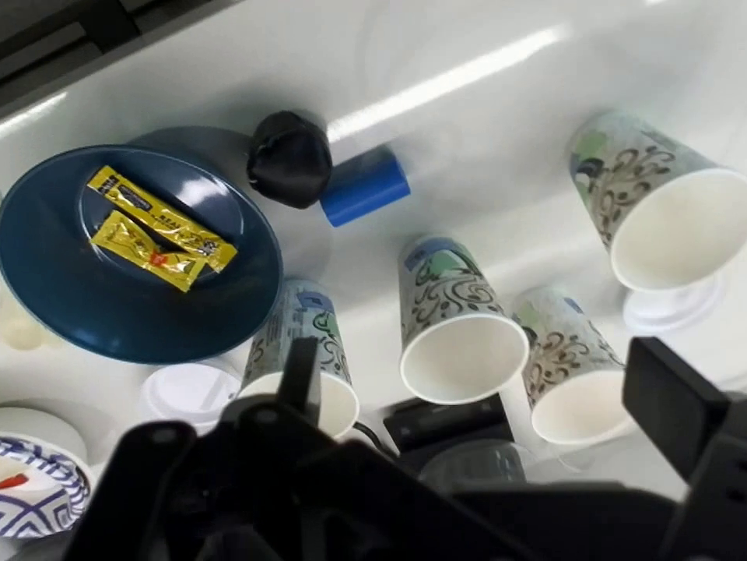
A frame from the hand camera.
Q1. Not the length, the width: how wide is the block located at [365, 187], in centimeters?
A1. 6.1 centimeters

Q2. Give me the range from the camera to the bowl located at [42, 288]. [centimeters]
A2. 38.7 centimeters

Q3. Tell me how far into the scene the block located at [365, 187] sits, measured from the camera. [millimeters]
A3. 391 millimeters

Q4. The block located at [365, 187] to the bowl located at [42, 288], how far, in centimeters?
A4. 23.0 centimeters

